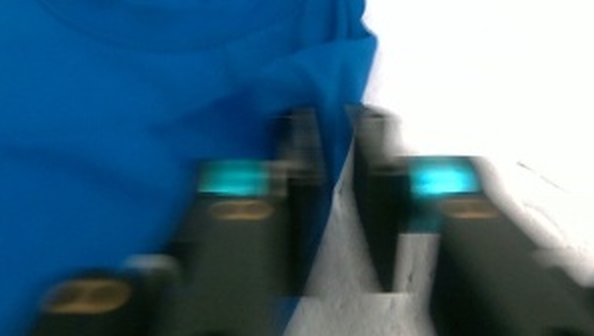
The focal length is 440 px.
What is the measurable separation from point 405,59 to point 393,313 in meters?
0.074

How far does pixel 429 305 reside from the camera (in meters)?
0.071

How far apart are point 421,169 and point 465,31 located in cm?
7.7

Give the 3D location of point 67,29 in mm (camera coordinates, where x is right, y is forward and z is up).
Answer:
(-81, 147, 49)

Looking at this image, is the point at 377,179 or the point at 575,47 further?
the point at 575,47

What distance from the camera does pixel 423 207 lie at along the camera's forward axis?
7.3 cm

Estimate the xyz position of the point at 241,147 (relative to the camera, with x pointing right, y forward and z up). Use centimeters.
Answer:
(-1.3, 10.4, 0.5)

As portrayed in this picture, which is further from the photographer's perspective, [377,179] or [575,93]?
[575,93]

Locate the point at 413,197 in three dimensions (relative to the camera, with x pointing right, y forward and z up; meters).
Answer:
(0.020, 0.075, -0.005)

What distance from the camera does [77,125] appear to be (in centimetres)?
13.2

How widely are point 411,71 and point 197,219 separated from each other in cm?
8.9

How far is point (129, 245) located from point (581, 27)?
14.4 centimetres

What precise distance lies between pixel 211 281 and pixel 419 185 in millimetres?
39

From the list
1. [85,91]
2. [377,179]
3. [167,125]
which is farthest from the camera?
[85,91]

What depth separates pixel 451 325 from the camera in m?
0.064

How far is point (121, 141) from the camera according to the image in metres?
0.117

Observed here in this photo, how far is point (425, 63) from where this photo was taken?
0.433ft

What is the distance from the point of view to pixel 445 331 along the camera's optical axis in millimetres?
67

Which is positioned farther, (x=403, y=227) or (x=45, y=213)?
(x=45, y=213)

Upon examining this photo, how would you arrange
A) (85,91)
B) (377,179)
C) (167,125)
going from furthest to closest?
(85,91)
(167,125)
(377,179)

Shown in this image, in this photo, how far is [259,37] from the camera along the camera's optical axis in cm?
12.6

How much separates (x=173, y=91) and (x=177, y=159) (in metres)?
0.026

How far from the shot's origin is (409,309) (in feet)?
0.340
